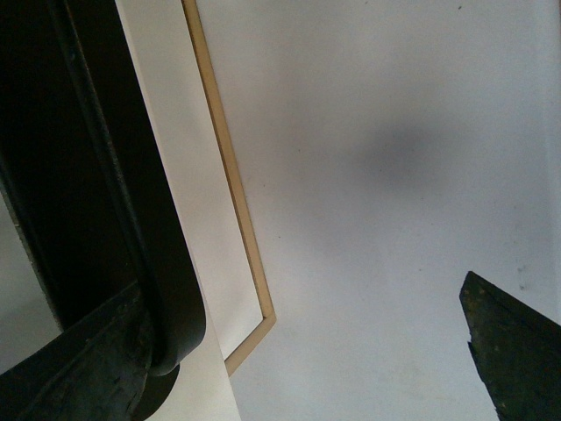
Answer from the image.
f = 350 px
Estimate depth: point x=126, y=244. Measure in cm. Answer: 7.9 cm.
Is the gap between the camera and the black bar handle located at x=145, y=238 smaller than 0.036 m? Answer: No.
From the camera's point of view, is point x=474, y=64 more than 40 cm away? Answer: No.
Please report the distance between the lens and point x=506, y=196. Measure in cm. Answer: 18.5 cm.
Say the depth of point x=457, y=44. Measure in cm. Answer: 17.7 cm.
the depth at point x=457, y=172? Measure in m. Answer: 0.194 m.
